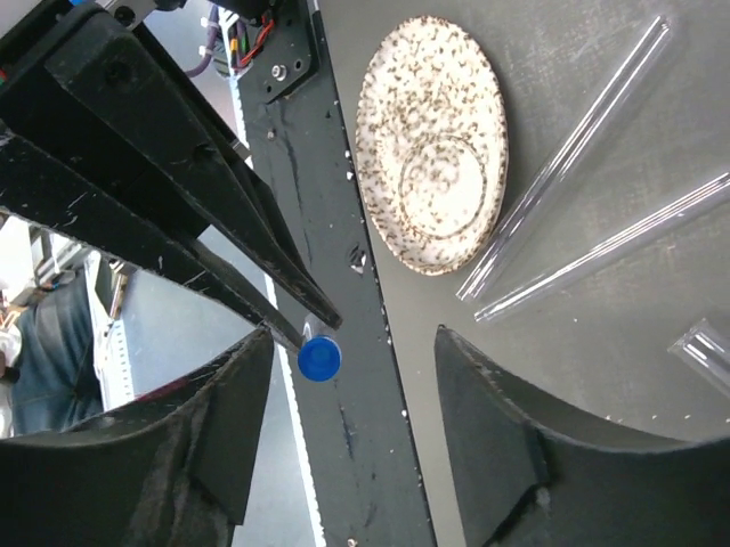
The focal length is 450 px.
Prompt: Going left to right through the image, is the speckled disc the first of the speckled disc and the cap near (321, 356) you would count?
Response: no

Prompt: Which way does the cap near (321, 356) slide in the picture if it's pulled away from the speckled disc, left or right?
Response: left

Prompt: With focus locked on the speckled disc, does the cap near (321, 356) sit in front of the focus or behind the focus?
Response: in front of the focus

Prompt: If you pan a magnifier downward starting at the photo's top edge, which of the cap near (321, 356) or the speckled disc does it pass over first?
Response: the speckled disc

